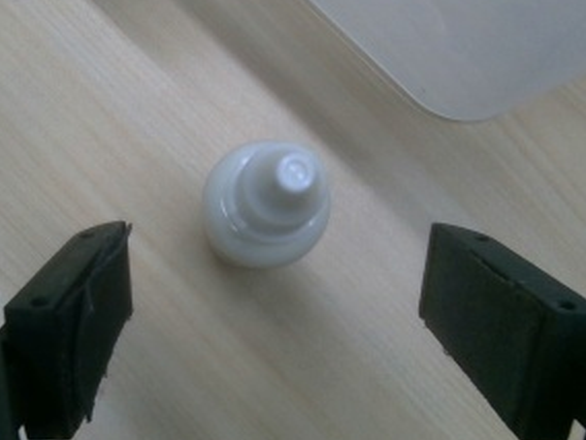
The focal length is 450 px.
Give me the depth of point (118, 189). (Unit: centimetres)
Around 14.6 centimetres.
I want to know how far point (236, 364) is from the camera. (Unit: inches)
Roughly 5.8 inches.
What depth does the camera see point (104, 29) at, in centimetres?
It's about 15.0 centimetres away.
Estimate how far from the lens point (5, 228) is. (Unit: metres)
Its depth is about 0.138 metres.
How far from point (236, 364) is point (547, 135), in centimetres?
Estimated: 14.1 centimetres.
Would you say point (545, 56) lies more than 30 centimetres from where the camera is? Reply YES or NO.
NO
